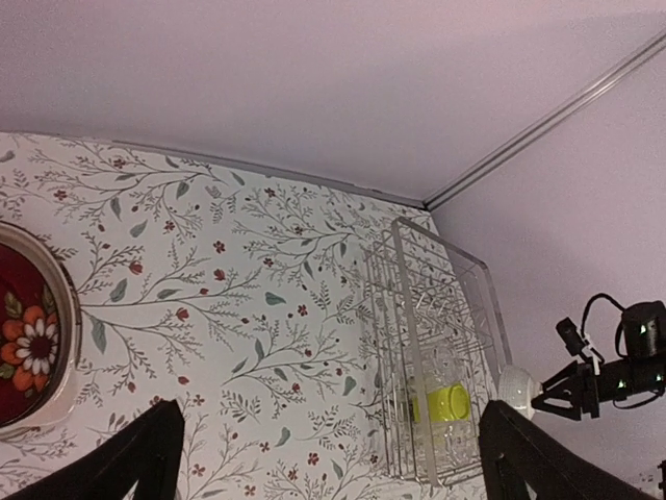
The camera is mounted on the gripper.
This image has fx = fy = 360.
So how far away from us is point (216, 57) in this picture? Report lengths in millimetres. About 365 mm.
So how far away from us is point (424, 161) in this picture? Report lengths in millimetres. About 747 mm.
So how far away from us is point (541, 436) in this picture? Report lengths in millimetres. About 67 mm.
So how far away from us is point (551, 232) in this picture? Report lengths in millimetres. About 712 mm.
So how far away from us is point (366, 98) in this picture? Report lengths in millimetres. About 510 mm.
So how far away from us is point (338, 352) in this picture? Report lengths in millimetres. About 487 mm.
